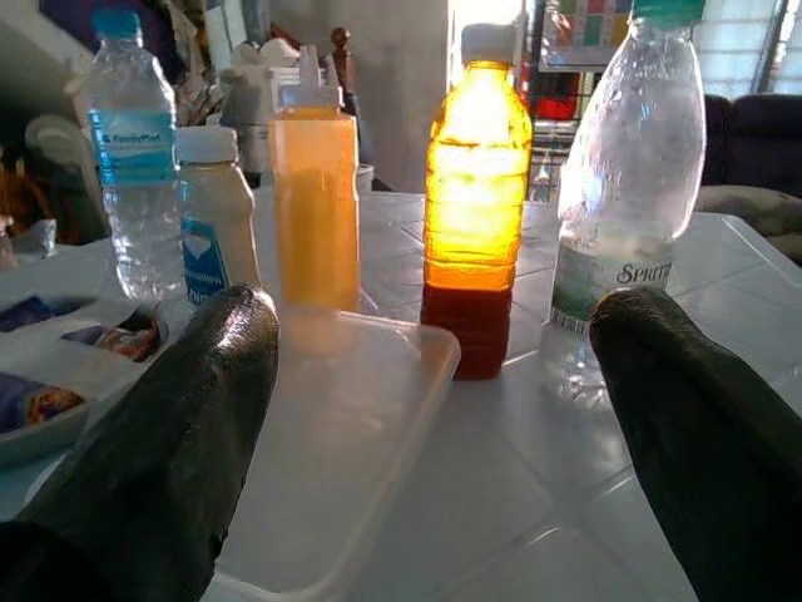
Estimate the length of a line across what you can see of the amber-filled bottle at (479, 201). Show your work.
Actual size: about 5.8 cm
Endpoints: (425, 196), (523, 206)
Size in pixels = sqrt((523 - 425)^2 + (206 - 196)^2) = 99 px
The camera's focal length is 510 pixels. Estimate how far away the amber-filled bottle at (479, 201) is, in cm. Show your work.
Depth = focal length * actual size / size in pixels = 510 * 5.8 / 99 = 29.9 cm
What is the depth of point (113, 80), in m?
0.36
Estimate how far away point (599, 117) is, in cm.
26.5
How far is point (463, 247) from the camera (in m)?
0.30
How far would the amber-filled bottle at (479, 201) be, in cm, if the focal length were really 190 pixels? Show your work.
Depth = focal length * actual size / size in pixels = 190 * 5.8 / 99 = 11.1 cm
